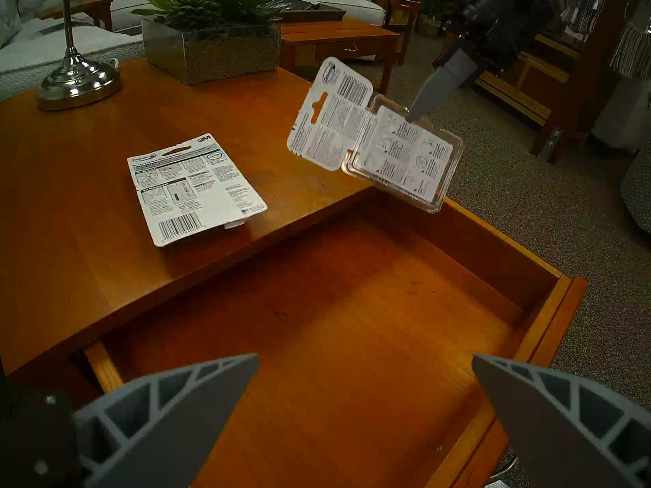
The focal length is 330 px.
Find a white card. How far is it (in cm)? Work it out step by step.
Pixel: (191, 190)
Opposite edges: (140, 205), (241, 173)
Size in pixels = sqrt((241 - 140)^2 + (205 - 173)^2) = 106 px
True size: about 9.8 cm
Distance from the camera = focal length * true size / size in pixels = 330 * 9.8 / 106 = 30.5 cm
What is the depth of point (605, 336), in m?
1.155
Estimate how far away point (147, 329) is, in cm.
32.9
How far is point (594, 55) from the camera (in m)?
1.635
